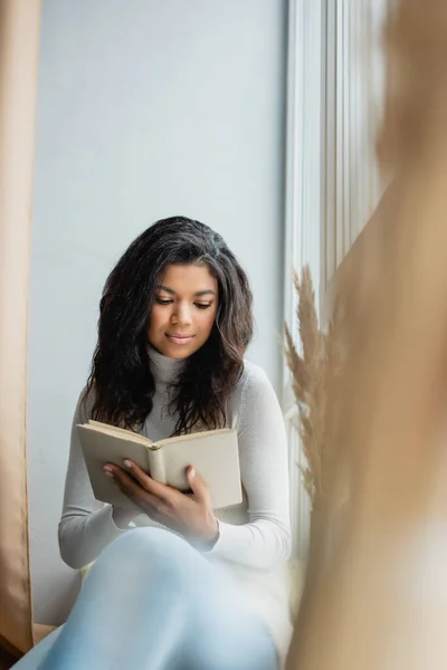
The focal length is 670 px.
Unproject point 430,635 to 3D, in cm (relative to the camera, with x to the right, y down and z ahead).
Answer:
(8, 12, 26)

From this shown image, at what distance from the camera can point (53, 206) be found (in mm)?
1159

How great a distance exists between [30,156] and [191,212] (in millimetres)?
289

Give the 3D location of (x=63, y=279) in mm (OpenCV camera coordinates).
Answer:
(-275, -95, 1143)

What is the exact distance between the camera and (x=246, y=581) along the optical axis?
0.89 meters

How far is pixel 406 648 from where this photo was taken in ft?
0.86

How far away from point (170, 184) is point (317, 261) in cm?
34

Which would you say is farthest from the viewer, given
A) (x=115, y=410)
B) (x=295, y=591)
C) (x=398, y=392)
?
(x=115, y=410)

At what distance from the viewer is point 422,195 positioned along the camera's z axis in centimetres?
28

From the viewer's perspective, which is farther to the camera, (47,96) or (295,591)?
(47,96)

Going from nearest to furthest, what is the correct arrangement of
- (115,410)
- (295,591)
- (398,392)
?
(398,392) → (295,591) → (115,410)

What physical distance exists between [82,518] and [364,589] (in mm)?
830

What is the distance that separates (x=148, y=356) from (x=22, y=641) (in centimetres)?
50

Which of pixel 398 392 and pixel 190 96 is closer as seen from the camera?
pixel 398 392

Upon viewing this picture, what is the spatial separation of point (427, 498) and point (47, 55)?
116 centimetres

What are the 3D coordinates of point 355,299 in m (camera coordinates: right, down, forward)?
(0.06, -0.02, 0.29)

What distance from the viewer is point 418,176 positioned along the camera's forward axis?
0.28 m

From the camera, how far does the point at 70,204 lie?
1.16 metres

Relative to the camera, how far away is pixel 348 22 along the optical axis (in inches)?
25.8

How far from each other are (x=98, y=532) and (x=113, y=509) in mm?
53

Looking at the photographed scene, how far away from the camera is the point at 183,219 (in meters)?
1.08

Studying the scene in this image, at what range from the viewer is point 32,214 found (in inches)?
45.4

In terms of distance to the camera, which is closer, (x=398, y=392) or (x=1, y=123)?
(x=398, y=392)
